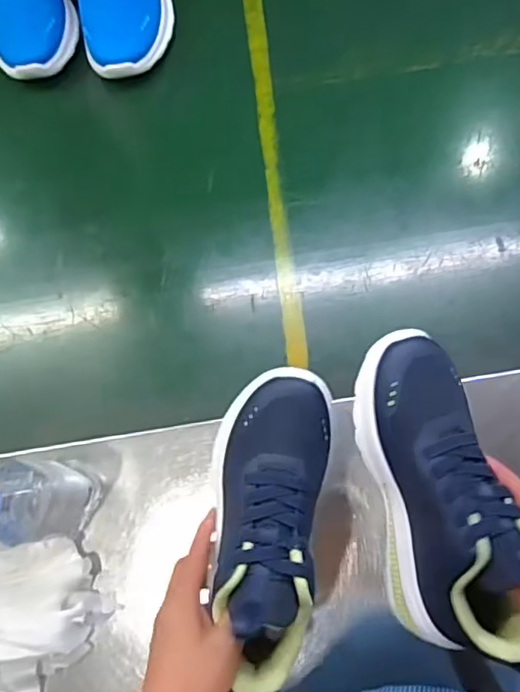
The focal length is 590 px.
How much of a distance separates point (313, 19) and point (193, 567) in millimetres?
597

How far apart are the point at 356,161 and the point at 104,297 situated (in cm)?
30.4

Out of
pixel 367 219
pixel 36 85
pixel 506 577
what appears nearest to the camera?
pixel 506 577

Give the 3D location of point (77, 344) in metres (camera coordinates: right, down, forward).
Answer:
(-0.186, -0.002, 0.617)

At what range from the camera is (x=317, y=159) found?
24.64 inches

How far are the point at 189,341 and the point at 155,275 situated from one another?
0.262 ft

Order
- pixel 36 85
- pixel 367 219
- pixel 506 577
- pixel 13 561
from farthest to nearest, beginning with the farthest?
pixel 36 85 → pixel 367 219 → pixel 13 561 → pixel 506 577

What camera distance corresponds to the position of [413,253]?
1.958ft

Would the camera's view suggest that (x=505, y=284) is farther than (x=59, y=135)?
No

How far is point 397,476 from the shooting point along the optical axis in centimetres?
38.6

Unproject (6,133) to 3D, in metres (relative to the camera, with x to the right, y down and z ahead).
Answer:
(-0.282, -0.238, 0.669)

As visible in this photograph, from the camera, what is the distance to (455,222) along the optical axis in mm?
600

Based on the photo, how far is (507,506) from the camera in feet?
1.137

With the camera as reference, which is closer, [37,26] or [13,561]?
[13,561]

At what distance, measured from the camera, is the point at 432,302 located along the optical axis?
584 millimetres

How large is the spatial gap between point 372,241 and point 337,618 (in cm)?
36.3

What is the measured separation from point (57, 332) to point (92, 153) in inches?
8.10

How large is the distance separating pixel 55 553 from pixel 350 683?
0.276 metres

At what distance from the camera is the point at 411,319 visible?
0.582 metres

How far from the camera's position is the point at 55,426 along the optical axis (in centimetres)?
61.3

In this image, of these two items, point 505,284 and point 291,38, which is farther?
point 291,38

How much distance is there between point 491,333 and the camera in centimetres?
57.9

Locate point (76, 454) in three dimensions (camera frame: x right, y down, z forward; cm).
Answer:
(-16.2, 9.6, 54.1)
